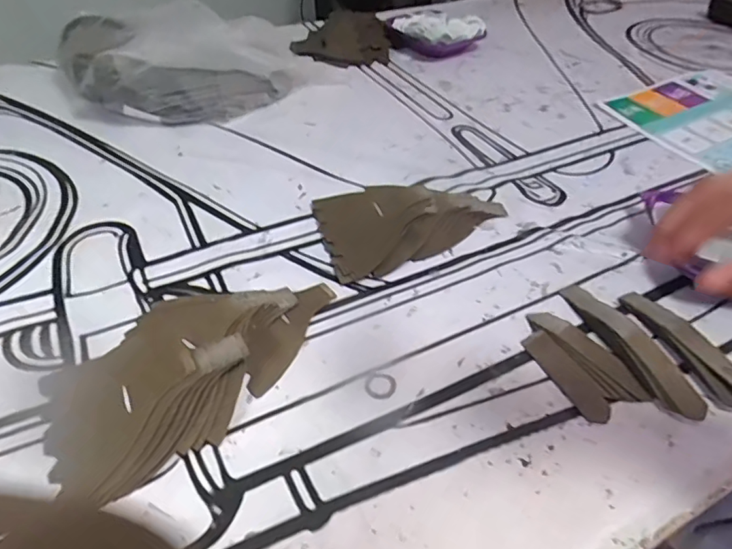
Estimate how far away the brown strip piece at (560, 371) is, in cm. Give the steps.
Edges: (531, 333), (607, 421)
Physical size ~ 11.4 cm
Size in the image = sqrt((607 - 531)**2 + (421 - 333)**2) = 116 px
Focal length ~ 500 px
Distance from the camera = focal length * physical size / size in the image = 500 * 11.4 / 116 = 49.1 cm
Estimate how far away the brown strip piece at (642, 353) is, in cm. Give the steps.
Edges: (578, 286), (700, 420)
Physical size ~ 19.1 cm
Size in the image = sqrt((700 - 578)**2 + (420 - 286)**2) = 181 px
Distance from the camera = focal length * physical size / size in the image = 500 * 19.1 / 181 = 52.8 cm
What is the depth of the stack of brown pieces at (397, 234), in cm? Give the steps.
Edges: (324, 247), (501, 204)
Physical size ~ 24.0 cm
Size in the image = sqrt((501 - 324)**2 + (247 - 204)**2) = 182 px
Distance from the camera = focal length * physical size / size in the image = 500 * 24.0 / 182 = 65.9 cm
